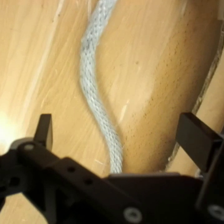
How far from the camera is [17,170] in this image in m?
0.105

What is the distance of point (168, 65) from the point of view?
298 mm

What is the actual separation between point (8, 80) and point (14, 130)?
72mm

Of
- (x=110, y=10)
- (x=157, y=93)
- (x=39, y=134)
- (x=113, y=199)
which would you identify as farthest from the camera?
(x=157, y=93)

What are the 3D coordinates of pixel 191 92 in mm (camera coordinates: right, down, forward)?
(98, -25, 304)

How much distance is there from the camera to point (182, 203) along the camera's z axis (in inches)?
3.30

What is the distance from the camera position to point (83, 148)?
33.1 centimetres

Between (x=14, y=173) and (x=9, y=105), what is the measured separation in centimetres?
20.8

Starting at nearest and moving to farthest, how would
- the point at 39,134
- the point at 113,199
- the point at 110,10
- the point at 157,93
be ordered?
the point at 113,199
the point at 39,134
the point at 110,10
the point at 157,93

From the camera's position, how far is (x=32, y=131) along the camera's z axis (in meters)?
0.310

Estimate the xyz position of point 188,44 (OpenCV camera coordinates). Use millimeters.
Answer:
(89, -80, 284)

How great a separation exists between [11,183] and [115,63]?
0.695ft

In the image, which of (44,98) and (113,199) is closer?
(113,199)

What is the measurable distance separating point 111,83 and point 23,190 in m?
0.207

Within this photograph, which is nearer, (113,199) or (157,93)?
(113,199)

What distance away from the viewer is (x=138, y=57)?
0.290 metres

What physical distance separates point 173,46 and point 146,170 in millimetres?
181

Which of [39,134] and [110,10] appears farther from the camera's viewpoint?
[110,10]

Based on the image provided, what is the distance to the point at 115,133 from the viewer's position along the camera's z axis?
32.0 centimetres

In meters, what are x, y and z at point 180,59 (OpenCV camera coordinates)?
(0.083, -0.064, 0.293)

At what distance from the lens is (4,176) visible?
0.334ft

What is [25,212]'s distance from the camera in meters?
0.361

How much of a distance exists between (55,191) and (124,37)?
22.6 centimetres
